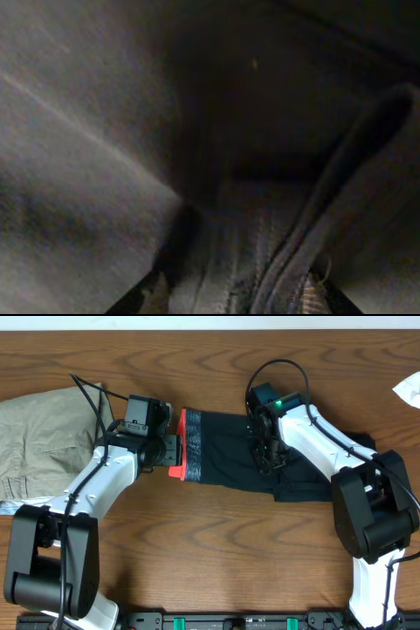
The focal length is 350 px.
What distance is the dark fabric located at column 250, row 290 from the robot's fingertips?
0.5 cm
